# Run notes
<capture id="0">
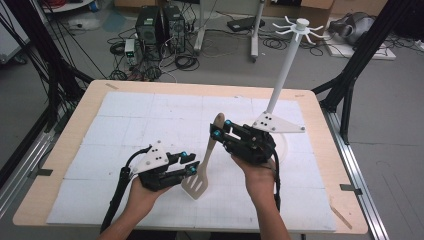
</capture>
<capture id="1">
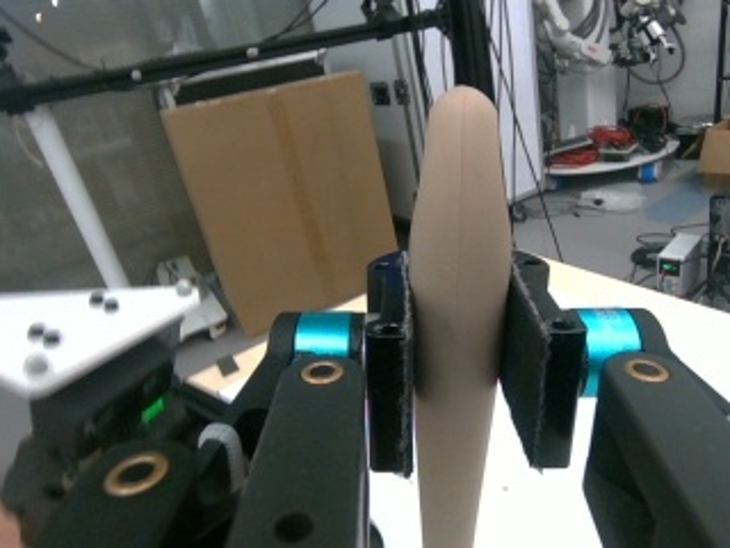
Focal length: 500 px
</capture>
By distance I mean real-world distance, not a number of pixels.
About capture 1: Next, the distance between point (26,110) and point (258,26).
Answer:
2.05m
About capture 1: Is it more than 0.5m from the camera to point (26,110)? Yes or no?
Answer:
yes
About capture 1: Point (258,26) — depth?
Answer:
2.75m
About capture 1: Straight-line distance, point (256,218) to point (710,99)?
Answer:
2.82m
